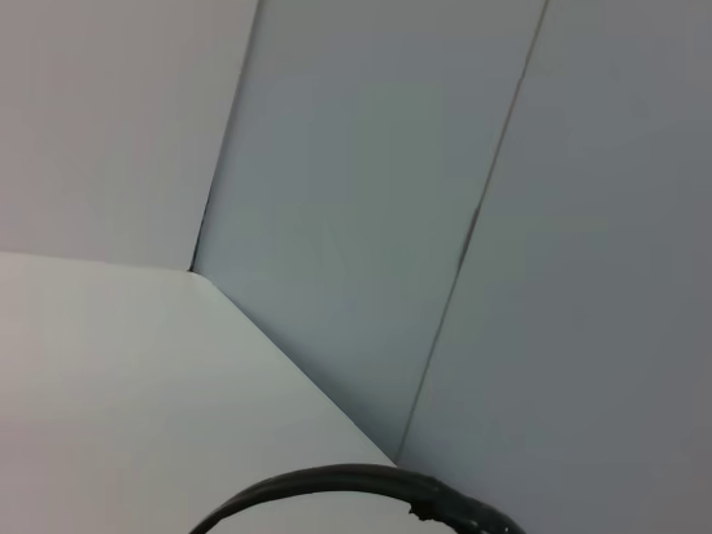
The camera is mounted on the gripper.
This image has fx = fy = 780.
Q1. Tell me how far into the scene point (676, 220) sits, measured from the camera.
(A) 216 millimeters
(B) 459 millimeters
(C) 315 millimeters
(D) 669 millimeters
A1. B

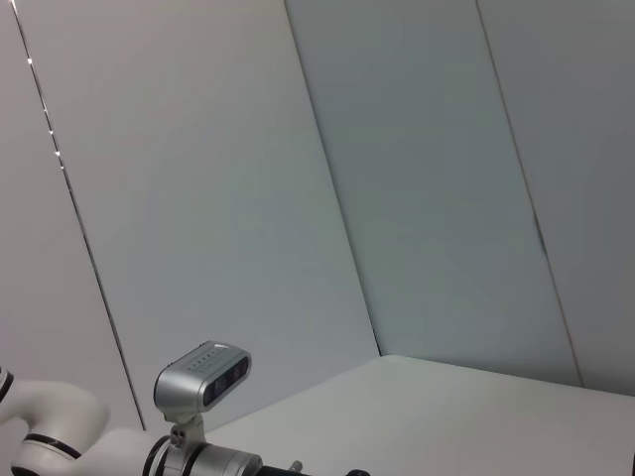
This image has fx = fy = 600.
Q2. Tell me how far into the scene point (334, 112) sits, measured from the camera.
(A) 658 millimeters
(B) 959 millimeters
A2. B

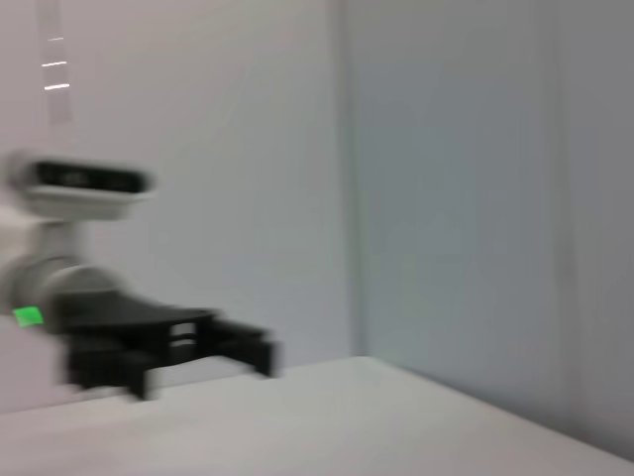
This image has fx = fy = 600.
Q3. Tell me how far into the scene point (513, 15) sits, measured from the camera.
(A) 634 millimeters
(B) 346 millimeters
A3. A

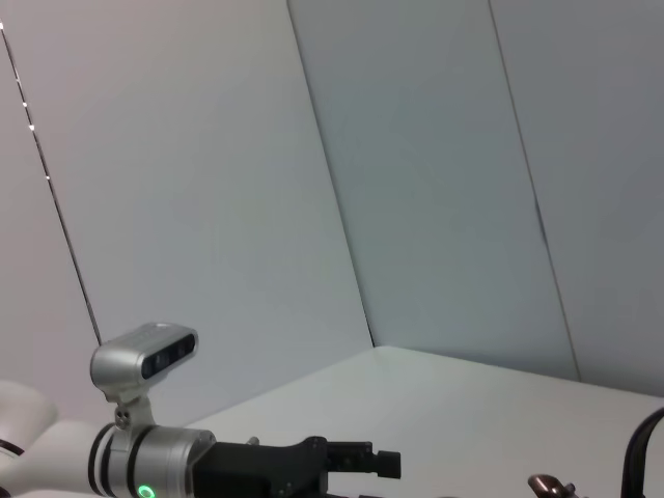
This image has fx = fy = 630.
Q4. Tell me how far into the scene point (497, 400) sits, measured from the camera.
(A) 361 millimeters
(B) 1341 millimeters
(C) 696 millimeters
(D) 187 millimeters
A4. C

